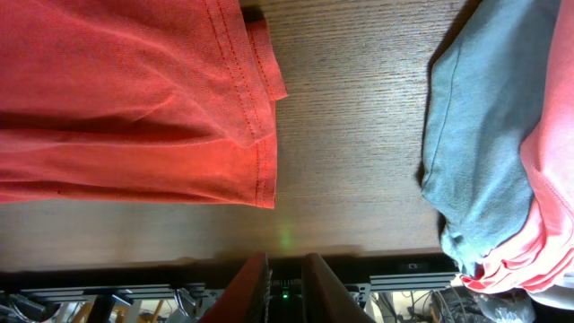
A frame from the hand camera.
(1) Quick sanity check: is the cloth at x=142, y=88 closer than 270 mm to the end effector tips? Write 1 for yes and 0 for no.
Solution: 1
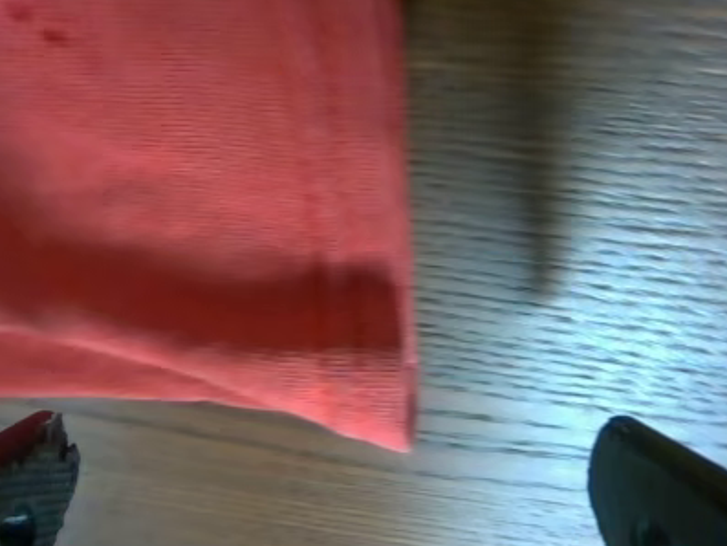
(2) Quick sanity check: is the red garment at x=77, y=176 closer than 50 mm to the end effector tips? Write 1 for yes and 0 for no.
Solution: 0
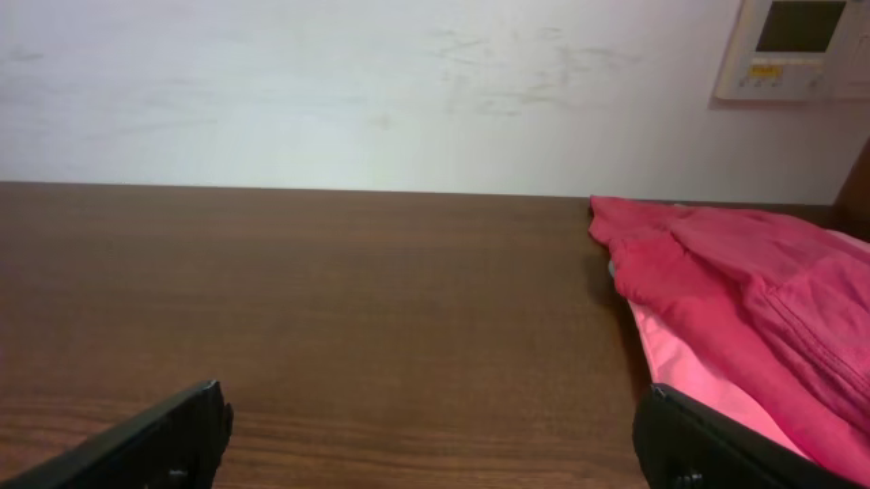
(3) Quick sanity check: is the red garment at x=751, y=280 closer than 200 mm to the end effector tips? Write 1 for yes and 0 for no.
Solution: 0
